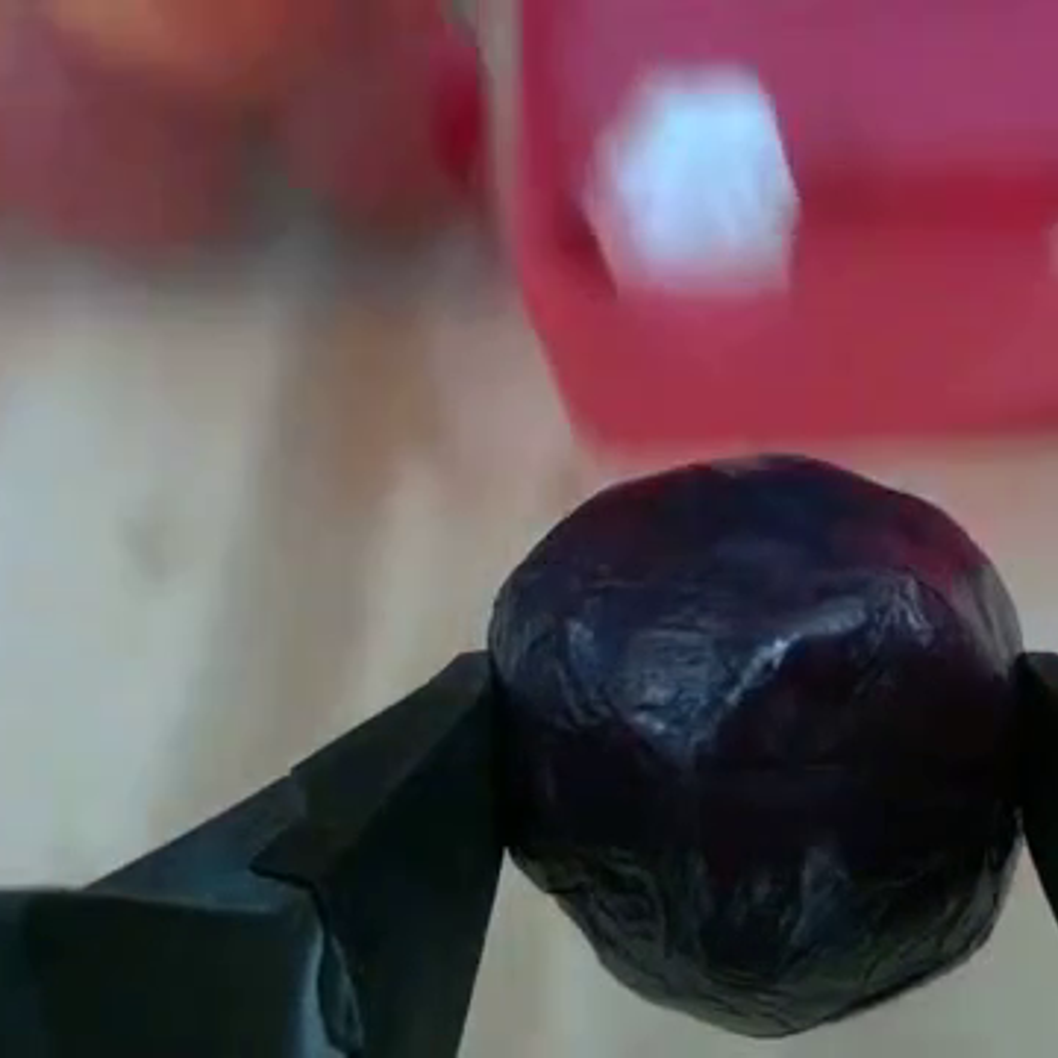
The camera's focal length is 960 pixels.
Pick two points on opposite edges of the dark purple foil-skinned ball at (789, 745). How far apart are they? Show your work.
True size ≈ 5.2 cm
Edges: (507, 773), (1022, 722)
Size in pixels = sqrt((1022 - 507)^2 + (773 - 722)^2) = 518 px
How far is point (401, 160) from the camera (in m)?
0.23
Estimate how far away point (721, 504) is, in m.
0.10
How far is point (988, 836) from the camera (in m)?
0.09
